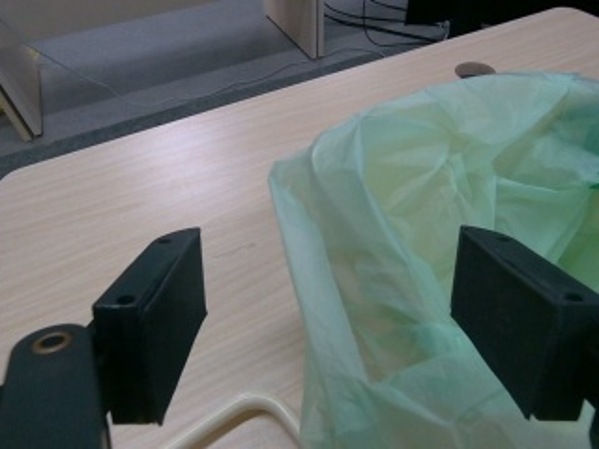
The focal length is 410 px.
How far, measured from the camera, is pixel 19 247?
1.142 ft

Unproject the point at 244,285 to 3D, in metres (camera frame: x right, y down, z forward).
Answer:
(-0.043, 0.047, 0.315)

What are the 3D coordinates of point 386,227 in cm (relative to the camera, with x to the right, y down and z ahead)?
(3.1, 0.1, 14.7)

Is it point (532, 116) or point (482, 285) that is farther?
point (532, 116)

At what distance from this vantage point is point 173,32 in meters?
2.06

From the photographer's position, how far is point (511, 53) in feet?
1.74

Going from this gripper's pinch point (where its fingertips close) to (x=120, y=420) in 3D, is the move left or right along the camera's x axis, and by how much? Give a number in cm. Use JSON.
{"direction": "left", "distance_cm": 4.1}

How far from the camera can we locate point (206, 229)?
0.35 metres

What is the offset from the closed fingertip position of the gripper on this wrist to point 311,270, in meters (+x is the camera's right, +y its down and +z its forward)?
(-0.004, 0.011, 0.052)

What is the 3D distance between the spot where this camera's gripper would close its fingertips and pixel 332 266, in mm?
54

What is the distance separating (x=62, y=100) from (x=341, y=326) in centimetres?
192.0

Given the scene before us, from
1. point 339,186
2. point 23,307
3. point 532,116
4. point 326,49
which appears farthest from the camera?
point 326,49

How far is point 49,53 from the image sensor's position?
1.96m

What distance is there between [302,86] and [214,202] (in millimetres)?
208

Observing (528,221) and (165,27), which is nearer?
(528,221)

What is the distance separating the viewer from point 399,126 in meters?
0.21

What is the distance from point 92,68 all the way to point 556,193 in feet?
6.86

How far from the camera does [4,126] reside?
5.192 ft

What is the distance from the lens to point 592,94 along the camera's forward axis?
20.9 cm

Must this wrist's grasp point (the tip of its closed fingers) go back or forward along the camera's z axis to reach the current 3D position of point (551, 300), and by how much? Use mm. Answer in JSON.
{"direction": "back", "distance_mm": 46}

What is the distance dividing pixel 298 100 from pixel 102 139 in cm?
126.9

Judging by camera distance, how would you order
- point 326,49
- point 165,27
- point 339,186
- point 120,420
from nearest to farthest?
point 120,420 → point 339,186 → point 326,49 → point 165,27

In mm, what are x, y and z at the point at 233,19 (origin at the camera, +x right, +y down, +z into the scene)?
(-350, -1081, 2129)

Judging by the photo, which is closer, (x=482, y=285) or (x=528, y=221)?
(x=482, y=285)

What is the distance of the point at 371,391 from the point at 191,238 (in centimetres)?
8.4

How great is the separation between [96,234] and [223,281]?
0.425 feet

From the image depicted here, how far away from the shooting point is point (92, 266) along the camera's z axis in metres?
0.33
